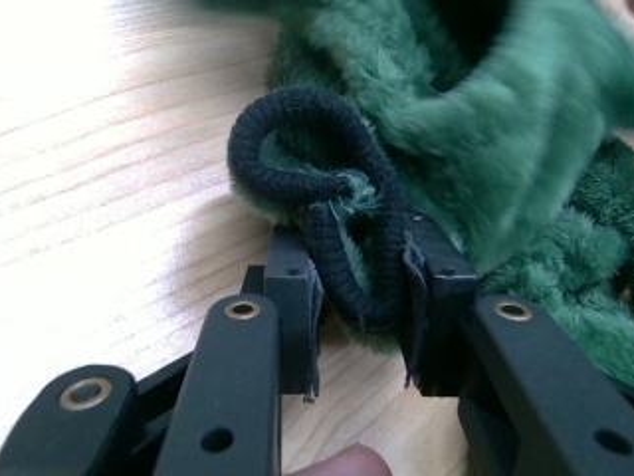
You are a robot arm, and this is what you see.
[request] Measure the surface at (321, 377) to the surface at (54, 344), straight line. (Unit: cm) Digits only.
[reply] 5.7
[request] Measure the surface at (24, 125) to the surface at (430, 286), straight line. (Unit: cm) Digits only.
[reply] 9.7
[request] Measure the surface at (230, 238) to the surface at (66, 112), straight line. (Unit: cm) Digits only.
[reply] 5.1
[request] Is the surface at (230, 238) further away from the camera than the surface at (430, 286)?
[reply] Yes.
[request] The surface at (466, 369) — depth? (Unit: cm) Digits only.
[reply] 7.8
[request] what depth is the surface at (24, 125) at
(Unit: cm) Digits only.
[reply] 9.8
[request] Is the surface at (321, 377) more than 4.2 cm from where the picture was taken?
[reply] Yes.
